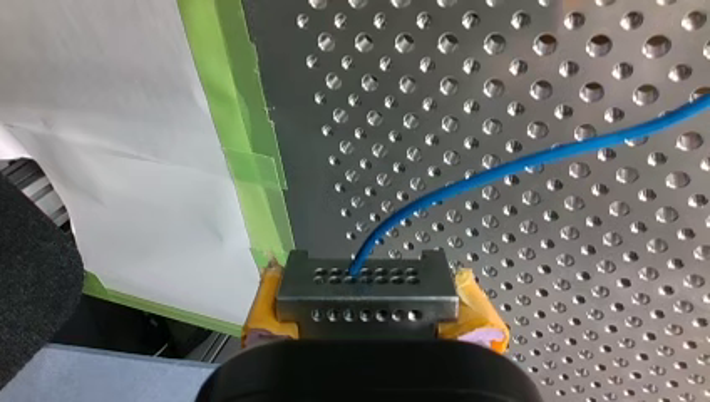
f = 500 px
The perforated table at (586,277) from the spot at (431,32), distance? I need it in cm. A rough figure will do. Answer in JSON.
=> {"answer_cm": 16}
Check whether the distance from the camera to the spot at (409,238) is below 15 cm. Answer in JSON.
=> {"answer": false}
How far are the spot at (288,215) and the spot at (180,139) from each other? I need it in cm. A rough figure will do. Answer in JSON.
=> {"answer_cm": 9}
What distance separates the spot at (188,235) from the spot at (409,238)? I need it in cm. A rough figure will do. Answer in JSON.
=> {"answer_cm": 20}
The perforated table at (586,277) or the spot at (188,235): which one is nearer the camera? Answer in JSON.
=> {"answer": "perforated table at (586,277)"}
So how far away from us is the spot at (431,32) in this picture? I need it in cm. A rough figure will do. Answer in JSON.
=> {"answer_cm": 22}
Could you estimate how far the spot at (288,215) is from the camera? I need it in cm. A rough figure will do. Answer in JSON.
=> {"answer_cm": 34}
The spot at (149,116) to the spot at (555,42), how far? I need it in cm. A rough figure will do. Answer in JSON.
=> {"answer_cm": 26}
